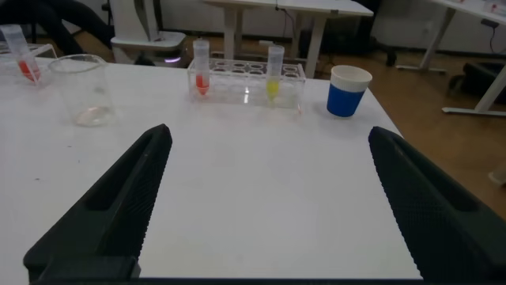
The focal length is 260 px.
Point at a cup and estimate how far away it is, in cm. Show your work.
Location: (350, 78)
Edge pixels: (346, 116), (352, 67)
Size in pixels = √((352 - 346)² + (116 - 67)²) = 49 px
True size ≈ 10.1 cm
Distance from the camera = focal length × true size / size in pixels = 260 × 10.1 / 49 = 53.6 cm
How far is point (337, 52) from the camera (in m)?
3.12
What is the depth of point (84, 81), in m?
0.42
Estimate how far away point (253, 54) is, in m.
2.92
